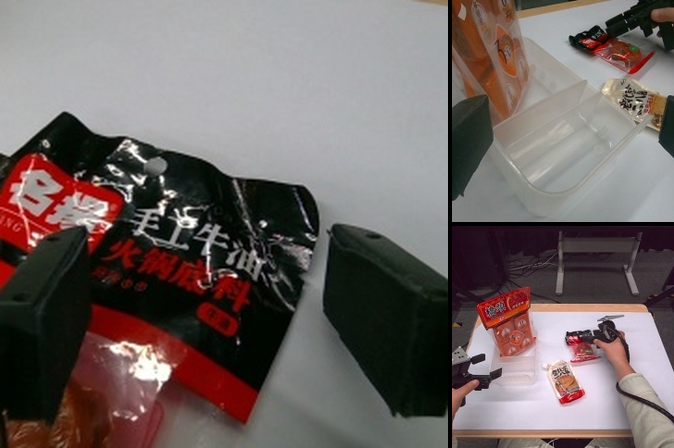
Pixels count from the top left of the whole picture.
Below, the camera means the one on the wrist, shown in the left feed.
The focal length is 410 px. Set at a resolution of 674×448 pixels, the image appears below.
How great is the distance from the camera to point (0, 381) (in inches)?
2.36

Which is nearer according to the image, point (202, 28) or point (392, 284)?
point (392, 284)

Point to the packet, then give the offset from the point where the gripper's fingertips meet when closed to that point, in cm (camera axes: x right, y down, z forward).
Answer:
[152,243], offset (-1.6, -0.1, 0.5)

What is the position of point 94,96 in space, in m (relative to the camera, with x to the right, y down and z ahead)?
(-0.058, -0.057, 0.175)

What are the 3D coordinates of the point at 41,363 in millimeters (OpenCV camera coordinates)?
(-30, 23, 64)

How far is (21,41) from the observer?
20.6 cm

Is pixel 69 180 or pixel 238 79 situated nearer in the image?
pixel 69 180

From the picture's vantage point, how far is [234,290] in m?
0.11

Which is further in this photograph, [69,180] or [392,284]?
[69,180]

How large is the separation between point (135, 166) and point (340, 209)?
67mm

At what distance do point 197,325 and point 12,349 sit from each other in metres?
0.05

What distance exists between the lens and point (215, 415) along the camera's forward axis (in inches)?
4.04

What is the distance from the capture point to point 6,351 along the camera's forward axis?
0.06 meters

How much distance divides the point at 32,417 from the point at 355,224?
0.10 m

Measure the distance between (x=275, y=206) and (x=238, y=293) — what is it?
0.03m

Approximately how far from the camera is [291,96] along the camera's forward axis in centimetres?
16.1

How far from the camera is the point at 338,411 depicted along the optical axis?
10.1cm

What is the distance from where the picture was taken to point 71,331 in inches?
3.00
